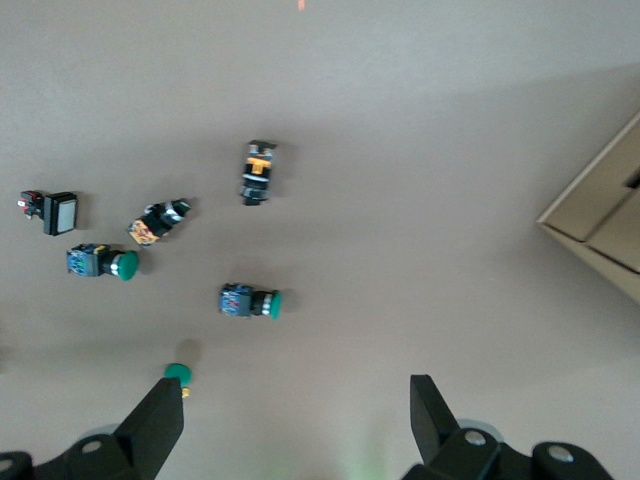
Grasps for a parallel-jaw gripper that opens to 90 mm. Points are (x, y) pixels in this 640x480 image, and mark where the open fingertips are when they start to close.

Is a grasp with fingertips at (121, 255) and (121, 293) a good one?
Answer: No

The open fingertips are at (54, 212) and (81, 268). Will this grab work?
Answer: No

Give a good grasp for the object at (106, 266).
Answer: [[106, 237], [108, 277]]

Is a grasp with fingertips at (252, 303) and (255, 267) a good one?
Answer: No

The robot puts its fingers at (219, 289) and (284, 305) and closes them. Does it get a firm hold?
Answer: Yes

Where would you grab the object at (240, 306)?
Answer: [[248, 321], [255, 274]]

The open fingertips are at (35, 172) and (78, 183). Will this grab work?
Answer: No

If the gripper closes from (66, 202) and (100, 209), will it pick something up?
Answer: No

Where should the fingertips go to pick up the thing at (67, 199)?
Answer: [[63, 240], [66, 181]]

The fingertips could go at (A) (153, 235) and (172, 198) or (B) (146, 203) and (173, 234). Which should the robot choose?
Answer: B

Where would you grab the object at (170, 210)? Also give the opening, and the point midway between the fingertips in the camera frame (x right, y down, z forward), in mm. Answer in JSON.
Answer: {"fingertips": [[145, 199], [180, 233]], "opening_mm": 59, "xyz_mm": [-204, -31, 493]}

